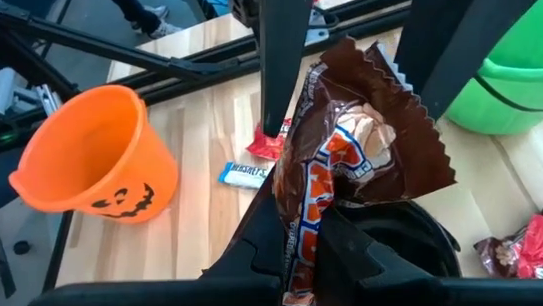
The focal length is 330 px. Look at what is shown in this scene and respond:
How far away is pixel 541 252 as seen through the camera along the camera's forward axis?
0.279 m

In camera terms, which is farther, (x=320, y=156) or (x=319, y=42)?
(x=319, y=42)

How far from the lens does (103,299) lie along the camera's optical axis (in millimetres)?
34

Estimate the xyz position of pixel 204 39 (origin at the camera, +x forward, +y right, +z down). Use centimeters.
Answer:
(63.7, -13.0, -22.0)

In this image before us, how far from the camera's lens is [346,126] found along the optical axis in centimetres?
8.0

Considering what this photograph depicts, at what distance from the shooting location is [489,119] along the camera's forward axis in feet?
1.076

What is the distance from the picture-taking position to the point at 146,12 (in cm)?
223.0

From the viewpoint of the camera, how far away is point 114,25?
97.62 inches

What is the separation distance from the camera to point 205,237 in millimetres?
411

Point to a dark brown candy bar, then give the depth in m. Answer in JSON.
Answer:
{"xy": [349, 158], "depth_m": 0.084}

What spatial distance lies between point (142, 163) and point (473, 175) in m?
0.367

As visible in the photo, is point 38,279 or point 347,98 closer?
point 347,98

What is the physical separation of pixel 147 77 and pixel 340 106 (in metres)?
0.579

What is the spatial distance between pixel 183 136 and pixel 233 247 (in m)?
0.468

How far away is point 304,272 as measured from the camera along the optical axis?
3.24 inches

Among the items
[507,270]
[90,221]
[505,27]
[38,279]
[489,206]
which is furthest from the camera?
[38,279]

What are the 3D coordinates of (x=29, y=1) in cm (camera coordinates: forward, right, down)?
(279.0, -206.1, -128.9)

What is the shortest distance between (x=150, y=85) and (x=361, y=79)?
582 millimetres
